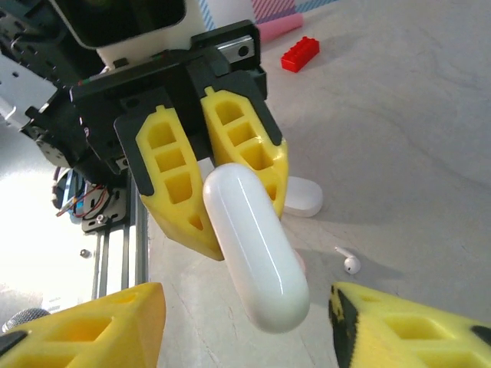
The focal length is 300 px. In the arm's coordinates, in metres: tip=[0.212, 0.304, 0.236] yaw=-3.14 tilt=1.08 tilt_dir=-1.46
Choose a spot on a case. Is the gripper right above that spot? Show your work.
Case: pixel (257, 245)
Where the gripper would land: (246, 298)
Error right in the picture ≈ 0.006 m
Error up in the picture ≈ 0.012 m
Picture right, in the arm's axes = (cos(yaw), sin(yaw)) = (cos(-3.14), sin(-3.14)) = (-1.000, -0.002)
Picture up, in the arm's axes = (-sin(yaw), cos(yaw)) = (0.002, -1.000)
Move = error right × picture right + error up × picture up = 0.006 × (-1.000, -0.002) + 0.012 × (0.002, -1.000) = (-0.006, -0.012) m
Goal = tip + move = (0.212, 0.304) + (-0.006, -0.012) = (0.206, 0.292) m
Length of the move = √((-0.006)² + (-0.012)²) = 0.013 m
Lined up (within 0.02 m)? 0.013 < 0.02, so yes
